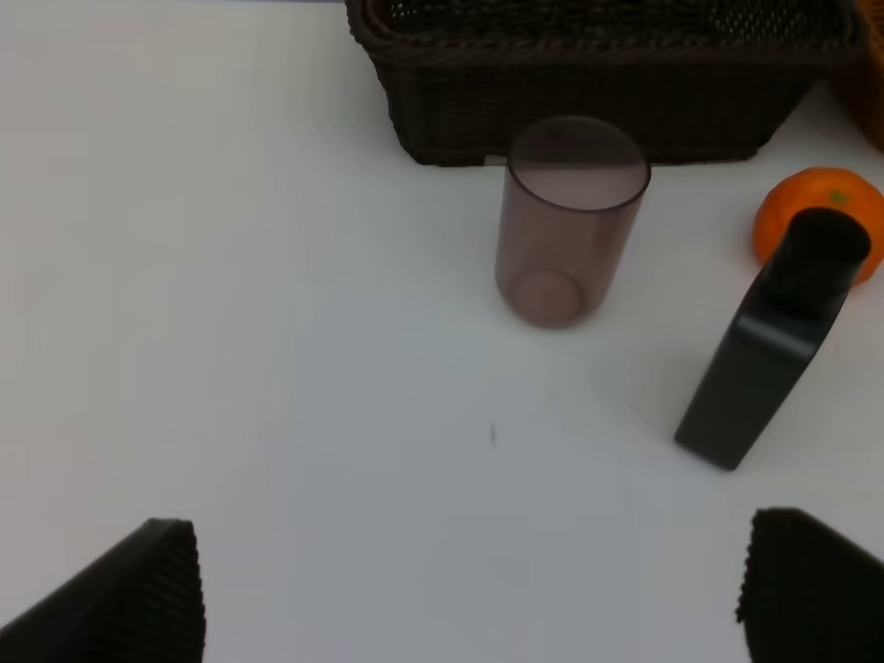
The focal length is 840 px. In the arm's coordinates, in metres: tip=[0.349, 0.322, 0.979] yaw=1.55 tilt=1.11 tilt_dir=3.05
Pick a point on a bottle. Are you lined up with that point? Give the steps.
Bottle: at (788, 314)
Where the gripper would land, going straight down: below the picture
Gap right in the picture: about 0.152 m
Gap up in the picture: about 0.166 m
Picture right, in the arm's axes = (cos(yaw), sin(yaw)) = (cos(1.55), sin(1.55)) = (0.021, 1.000)
Picture up, in the arm's axes = (-sin(yaw), cos(yaw)) = (-1.000, 0.021)
Move = gap right * picture right + gap up * picture up = 0.152 * (0.021, 1.000) + 0.166 * (-1.000, 0.021) = (-0.163, 0.155) m
New position = tip + move = (0.349, 0.322) + (-0.163, 0.155) = (0.186, 0.477) m
Length of the move = sqrt((-0.163)^2 + 0.155^2) = 0.225 m
Lined up (within 0.02 m)? 0.225 >= 0.02, so no
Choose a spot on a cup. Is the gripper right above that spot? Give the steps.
Cup: at (578, 176)
Where the gripper would land, going straight down: below the picture
Gap right in the picture: about 0.081 m
Gap up in the picture: about 0.266 m
Picture right, in the arm's axes = (cos(yaw), sin(yaw)) = (cos(1.55), sin(1.55)) = (0.021, 1.000)
Picture up, in the arm's axes = (-sin(yaw), cos(yaw)) = (-1.000, 0.021)
Move = gap right * picture right + gap up * picture up = 0.081 * (0.021, 1.000) + 0.266 * (-1.000, 0.021) = (-0.264, 0.087) m
New position = tip + move = (0.349, 0.322) + (-0.264, 0.087) = (0.085, 0.409) m
Length of the move = sqrt((-0.264)^2 + 0.087^2) = 0.278 m
Lined up (within 0.02 m)? 0.278 >= 0.02, so no
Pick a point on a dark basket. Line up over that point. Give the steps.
Dark basket: at (700, 76)
Where the gripper would land, going straight down: below the picture
Gap right in the picture: about 0.157 m
Gap up in the picture: about 0.348 m
Picture right, in the arm's axes = (cos(yaw), sin(yaw)) = (cos(1.55), sin(1.55)) = (0.021, 1.000)
Picture up, in the arm's axes = (-sin(yaw), cos(yaw)) = (-1.000, 0.021)
Move = gap right * picture right + gap up * picture up = 0.157 * (0.021, 1.000) + 0.348 * (-1.000, 0.021) = (-0.345, 0.164) m
New position = tip + move = (0.349, 0.322) + (-0.345, 0.164) = (0.004, 0.486) m
Length of the move = sqrt((-0.345)^2 + 0.164^2) = 0.382 m
Already lined up (within 0.02 m)? 0.382 >= 0.02, so no
